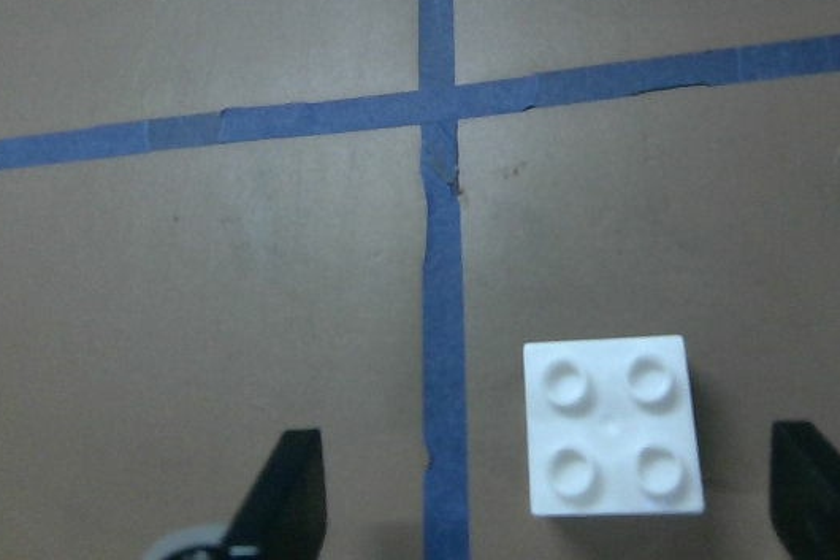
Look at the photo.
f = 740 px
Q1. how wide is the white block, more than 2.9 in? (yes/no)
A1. No

